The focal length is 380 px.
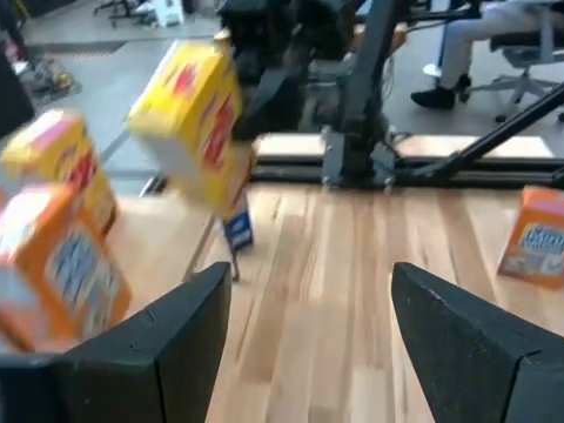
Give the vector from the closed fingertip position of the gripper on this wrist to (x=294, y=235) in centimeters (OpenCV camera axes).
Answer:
(0.9, 1.8, 49.8)

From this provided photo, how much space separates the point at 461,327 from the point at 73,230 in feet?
0.86

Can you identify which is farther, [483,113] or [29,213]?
[483,113]

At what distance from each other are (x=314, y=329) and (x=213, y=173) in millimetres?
270

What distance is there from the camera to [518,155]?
0.70m

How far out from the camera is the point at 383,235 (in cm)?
59.1

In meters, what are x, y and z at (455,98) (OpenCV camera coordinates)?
(1.203, -0.787, 2.636)

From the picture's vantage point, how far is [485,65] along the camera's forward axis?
10.204 ft

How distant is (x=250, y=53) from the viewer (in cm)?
35.8

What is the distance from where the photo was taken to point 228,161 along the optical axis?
0.31 metres

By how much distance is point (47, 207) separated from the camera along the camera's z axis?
24.9 cm

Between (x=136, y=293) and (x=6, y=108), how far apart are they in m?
3.44

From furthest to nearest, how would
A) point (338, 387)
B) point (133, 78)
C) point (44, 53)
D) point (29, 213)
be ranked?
point (44, 53), point (133, 78), point (338, 387), point (29, 213)

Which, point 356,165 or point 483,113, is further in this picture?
point 483,113

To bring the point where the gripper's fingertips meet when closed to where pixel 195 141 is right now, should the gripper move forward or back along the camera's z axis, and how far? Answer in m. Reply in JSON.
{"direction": "forward", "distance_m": 0.146}

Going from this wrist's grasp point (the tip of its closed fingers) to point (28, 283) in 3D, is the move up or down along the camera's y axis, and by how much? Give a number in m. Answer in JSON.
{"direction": "down", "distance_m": 0.024}

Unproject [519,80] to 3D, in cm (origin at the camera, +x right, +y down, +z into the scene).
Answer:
(163.7, -90.2, 260.2)

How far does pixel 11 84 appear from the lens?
299.2 centimetres

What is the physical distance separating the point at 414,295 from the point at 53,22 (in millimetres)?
6796

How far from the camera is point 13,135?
3023mm

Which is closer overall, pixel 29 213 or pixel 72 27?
pixel 29 213

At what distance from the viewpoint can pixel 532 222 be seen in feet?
1.45

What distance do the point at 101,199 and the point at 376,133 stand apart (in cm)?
42.3

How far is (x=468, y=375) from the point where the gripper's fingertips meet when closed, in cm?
4.7

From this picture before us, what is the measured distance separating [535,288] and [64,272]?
0.54 metres

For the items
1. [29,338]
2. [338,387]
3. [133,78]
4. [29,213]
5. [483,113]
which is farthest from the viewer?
[133,78]

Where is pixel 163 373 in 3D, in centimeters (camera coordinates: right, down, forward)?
(-1.9, 2.6, 6.0)
